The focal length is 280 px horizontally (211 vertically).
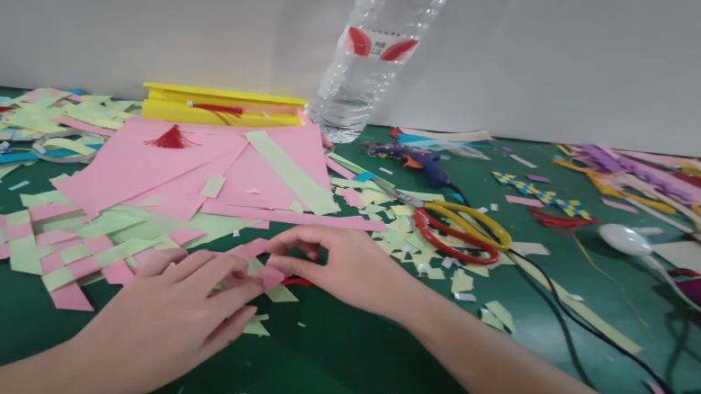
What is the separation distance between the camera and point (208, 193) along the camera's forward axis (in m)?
0.297

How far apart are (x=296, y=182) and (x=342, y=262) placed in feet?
0.591

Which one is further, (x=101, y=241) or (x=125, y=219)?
(x=125, y=219)

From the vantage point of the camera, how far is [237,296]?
0.607 ft

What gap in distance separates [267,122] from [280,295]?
348mm

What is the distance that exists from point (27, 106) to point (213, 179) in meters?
0.321

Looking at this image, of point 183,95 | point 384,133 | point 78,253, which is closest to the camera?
point 78,253

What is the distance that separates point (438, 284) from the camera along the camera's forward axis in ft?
1.067

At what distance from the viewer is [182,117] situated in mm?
385

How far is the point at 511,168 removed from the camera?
1.980ft

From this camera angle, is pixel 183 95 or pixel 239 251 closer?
pixel 239 251

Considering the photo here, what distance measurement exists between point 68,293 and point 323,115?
422 mm

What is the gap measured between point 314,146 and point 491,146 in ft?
1.285

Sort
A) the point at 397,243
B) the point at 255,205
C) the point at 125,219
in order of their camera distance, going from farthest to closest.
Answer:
the point at 397,243
the point at 255,205
the point at 125,219

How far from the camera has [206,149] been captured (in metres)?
0.348

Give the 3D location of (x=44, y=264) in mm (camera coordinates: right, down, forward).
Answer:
(-244, 75, 171)

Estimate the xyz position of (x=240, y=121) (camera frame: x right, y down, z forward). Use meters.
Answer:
(-0.173, -0.162, 0.426)

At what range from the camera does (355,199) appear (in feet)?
1.262

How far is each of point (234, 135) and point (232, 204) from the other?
16.9 centimetres

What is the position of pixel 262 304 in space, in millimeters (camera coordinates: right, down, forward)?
(-73, 122, 233)

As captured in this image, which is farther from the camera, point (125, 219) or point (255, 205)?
point (255, 205)

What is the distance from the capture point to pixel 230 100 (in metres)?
0.416

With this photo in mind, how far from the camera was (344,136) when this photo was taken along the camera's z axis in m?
0.492
